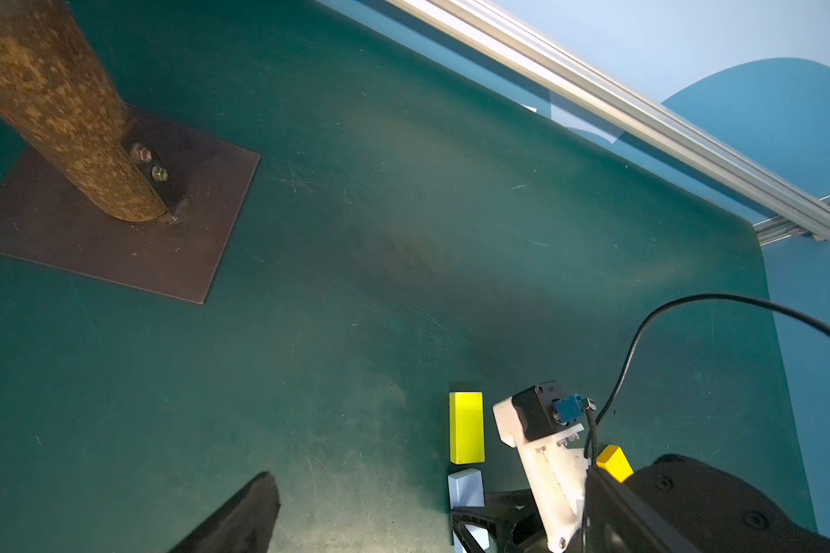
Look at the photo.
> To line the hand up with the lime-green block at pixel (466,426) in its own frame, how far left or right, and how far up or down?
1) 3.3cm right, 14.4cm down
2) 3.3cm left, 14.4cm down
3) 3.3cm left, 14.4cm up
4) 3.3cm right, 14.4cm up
1
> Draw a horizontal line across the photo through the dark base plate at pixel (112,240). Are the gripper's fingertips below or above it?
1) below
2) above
1
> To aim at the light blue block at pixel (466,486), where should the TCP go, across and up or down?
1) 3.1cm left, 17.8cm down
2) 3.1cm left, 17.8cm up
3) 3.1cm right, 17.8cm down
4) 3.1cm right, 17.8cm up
3
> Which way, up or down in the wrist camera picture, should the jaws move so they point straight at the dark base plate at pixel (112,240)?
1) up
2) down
1
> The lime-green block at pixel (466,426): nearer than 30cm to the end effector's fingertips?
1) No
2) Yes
2
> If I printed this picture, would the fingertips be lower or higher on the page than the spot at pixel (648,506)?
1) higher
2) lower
1
